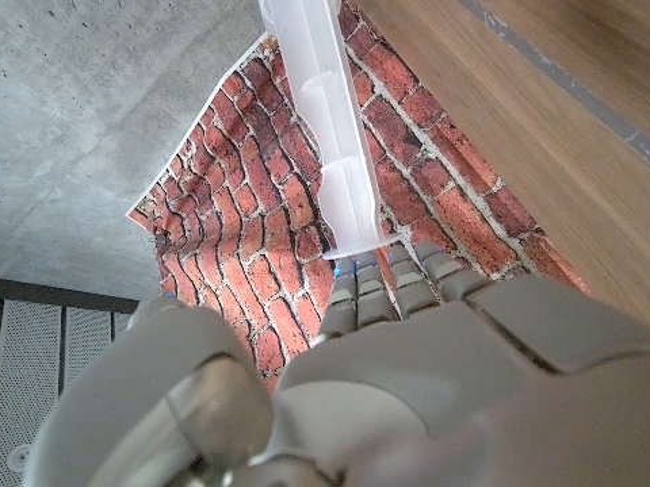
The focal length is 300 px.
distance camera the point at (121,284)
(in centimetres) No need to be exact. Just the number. 146
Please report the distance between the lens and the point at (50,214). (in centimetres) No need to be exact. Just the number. 104
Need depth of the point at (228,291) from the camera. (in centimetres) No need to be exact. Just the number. 74
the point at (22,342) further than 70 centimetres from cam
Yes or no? yes
